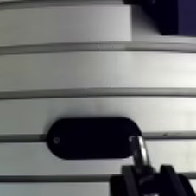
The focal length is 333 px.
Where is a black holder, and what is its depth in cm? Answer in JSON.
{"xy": [87, 138], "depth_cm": 35.8}
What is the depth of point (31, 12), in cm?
32.9
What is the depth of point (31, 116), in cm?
36.4
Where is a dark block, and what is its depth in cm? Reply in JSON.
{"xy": [192, 16], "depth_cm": 26.4}
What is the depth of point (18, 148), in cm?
37.5
